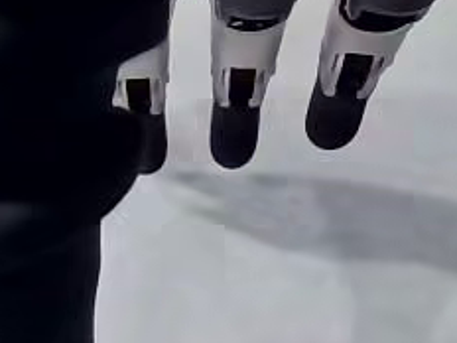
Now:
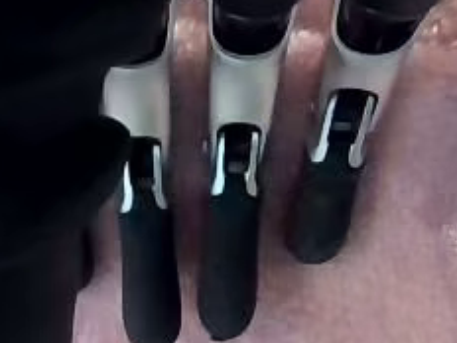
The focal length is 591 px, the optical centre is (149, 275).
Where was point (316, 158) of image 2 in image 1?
moved
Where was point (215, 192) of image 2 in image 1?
moved
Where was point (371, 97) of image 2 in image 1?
on the gripper
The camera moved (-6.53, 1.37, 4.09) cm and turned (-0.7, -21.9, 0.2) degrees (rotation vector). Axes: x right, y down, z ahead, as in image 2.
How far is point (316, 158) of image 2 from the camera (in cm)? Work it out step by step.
Match in image 1: it moved, so can't triangulate
Estimated depth ≈ 14.0 cm
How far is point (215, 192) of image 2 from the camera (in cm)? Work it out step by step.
Match in image 1: it moved, so can't triangulate
Estimated depth ≈ 14.3 cm
